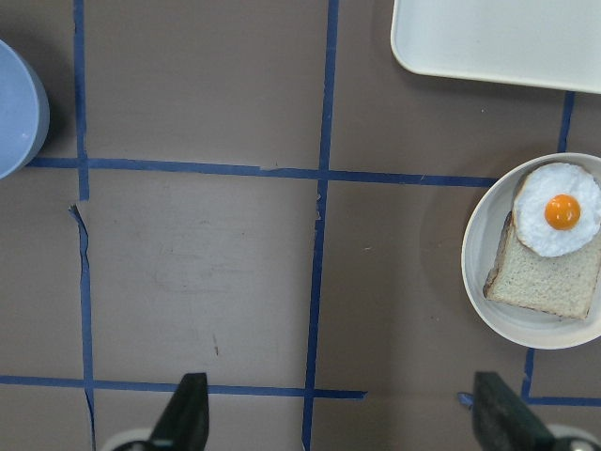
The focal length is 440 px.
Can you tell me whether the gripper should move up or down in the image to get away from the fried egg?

Down.

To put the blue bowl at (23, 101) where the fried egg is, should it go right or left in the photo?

Right.

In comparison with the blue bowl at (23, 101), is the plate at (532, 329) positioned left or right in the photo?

Right.

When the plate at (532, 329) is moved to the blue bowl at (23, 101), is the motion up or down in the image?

Up.

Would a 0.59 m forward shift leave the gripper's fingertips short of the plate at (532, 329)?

Nope.

